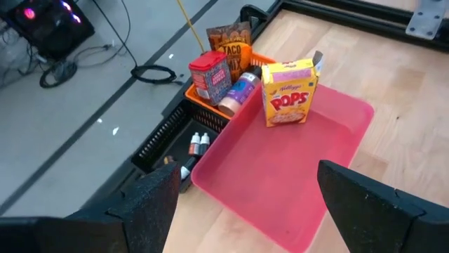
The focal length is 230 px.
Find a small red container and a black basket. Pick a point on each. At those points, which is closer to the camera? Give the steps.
Small red container: pixel (209, 67), depth ≈ 38.8 cm
Black basket: pixel (191, 119), depth ≈ 45.8 cm
Comparison: 38.8 < 45.8
Closer to the camera: small red container
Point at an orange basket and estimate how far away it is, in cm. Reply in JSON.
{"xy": [259, 60], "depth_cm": 44.3}
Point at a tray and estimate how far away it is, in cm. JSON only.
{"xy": [256, 169], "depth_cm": 39.5}
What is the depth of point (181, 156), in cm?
42.5
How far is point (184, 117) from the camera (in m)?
0.445
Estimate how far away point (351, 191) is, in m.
0.080
